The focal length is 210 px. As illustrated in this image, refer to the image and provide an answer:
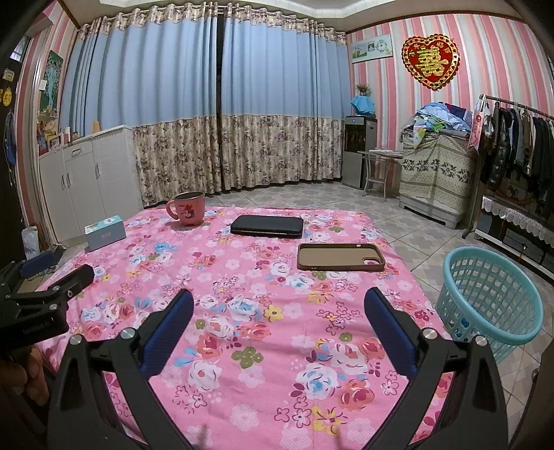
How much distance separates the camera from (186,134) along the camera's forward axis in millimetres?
2057

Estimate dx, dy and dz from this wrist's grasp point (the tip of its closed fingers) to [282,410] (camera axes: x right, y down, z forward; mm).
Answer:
(2, 118, 1)

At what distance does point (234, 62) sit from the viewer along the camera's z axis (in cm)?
192.9

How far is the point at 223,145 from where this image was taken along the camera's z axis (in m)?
2.291

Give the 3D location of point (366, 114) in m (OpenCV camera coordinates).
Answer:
(1.211, -1.550, 2.447)

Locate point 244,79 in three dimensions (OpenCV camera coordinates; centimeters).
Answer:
(-39.7, -175.6, 208.0)

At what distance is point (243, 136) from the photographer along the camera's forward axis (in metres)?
2.372

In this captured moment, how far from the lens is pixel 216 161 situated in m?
2.326

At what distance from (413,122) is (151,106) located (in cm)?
278.6

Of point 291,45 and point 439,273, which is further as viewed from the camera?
point 291,45

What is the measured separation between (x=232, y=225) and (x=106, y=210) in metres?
1.701

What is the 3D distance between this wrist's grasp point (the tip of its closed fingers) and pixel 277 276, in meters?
0.190

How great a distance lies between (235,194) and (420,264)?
6.778 feet

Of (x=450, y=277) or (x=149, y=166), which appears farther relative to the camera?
(x=149, y=166)

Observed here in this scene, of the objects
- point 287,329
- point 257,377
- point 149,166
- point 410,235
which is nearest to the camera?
point 257,377

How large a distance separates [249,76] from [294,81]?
626 millimetres

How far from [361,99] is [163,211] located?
290.6 cm

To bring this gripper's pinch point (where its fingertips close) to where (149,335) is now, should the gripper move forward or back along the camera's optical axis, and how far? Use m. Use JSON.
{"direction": "back", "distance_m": 0.067}

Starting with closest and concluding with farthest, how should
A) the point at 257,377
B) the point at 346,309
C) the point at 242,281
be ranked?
the point at 257,377 → the point at 346,309 → the point at 242,281

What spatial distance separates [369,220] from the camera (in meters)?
0.514

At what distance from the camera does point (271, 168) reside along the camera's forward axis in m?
2.697

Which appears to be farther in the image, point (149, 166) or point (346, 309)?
point (149, 166)

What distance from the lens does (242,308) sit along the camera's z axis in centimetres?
24.9

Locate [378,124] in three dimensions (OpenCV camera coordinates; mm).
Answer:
(1401, -1428, 2490)

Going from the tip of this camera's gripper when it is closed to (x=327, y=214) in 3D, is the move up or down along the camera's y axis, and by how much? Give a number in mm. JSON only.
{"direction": "up", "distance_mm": 69}

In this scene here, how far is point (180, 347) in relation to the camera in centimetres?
18.6

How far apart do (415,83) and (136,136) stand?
3.290m
